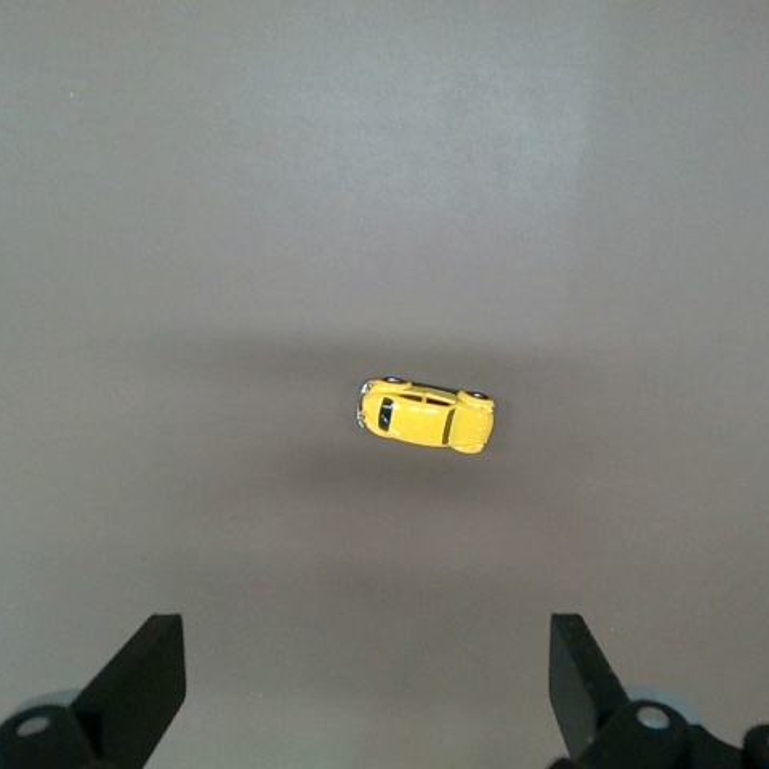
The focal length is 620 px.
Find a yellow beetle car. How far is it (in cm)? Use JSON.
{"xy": [426, 415], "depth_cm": 47.5}
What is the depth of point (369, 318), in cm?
49.5
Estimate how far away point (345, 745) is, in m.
0.596
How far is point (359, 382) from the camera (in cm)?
50.8
